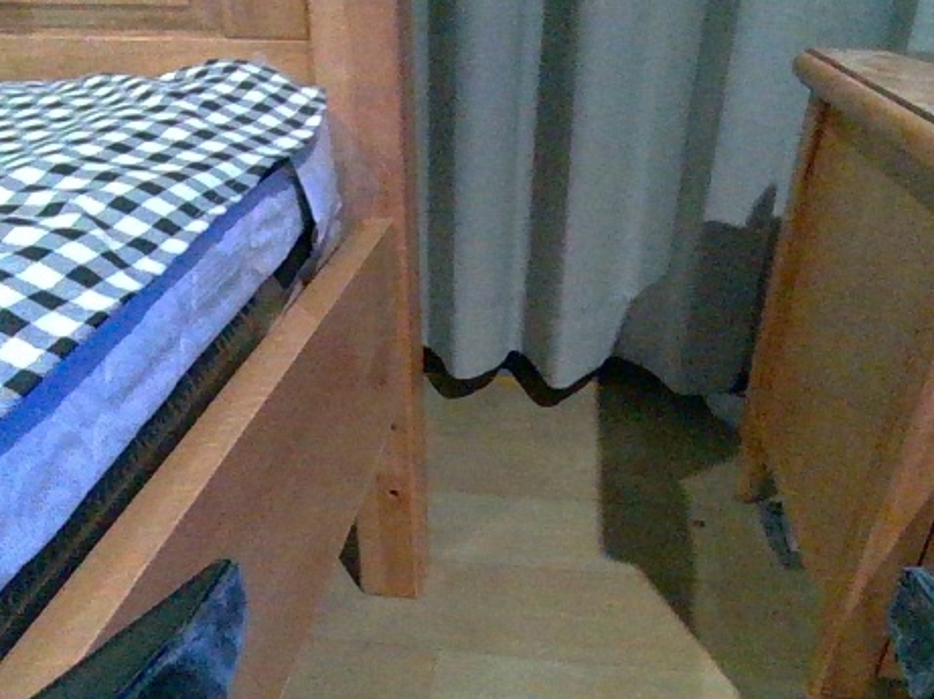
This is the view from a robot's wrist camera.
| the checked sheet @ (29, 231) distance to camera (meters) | 0.28 |
